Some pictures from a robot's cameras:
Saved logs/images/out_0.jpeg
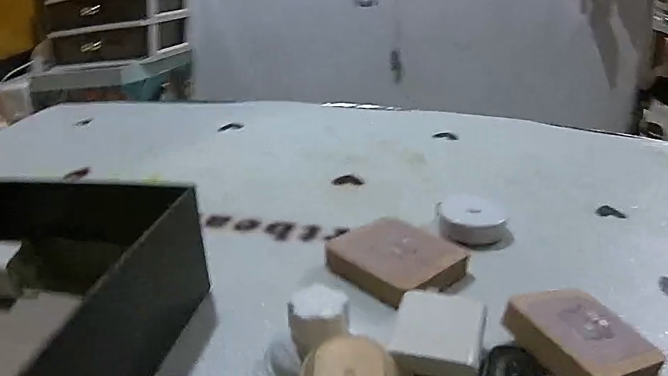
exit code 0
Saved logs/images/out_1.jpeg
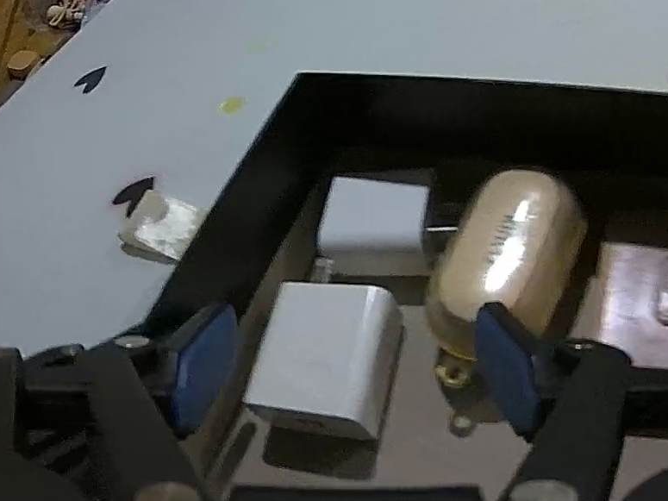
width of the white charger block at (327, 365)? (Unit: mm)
approx. 48 mm

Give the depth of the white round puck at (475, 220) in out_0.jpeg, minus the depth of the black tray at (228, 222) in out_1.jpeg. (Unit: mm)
136 mm

